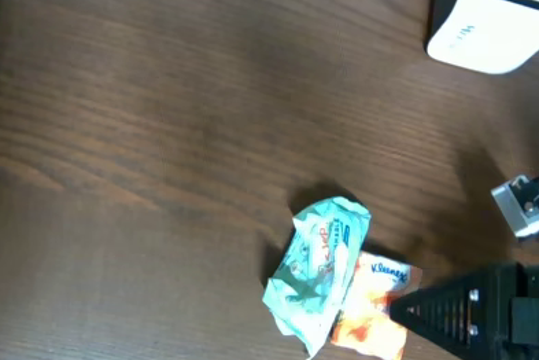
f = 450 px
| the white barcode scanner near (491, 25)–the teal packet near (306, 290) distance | 26.1 cm |
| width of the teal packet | 4.9 cm |
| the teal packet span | 10.9 cm |
